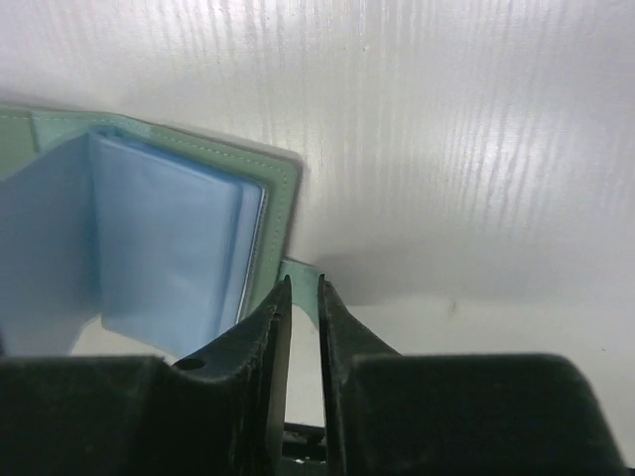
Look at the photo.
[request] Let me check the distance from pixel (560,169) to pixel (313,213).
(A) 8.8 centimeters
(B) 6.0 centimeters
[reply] A
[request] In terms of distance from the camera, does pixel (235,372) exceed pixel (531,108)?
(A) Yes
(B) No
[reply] B
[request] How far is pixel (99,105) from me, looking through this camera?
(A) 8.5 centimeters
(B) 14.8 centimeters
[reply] B
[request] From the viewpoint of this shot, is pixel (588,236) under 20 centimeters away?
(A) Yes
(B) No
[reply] A
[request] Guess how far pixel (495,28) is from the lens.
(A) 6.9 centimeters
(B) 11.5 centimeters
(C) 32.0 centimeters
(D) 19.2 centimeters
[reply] B
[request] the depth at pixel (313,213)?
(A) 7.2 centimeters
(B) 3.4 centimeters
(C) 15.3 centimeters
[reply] C
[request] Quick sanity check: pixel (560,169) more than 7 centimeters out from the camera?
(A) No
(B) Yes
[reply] B
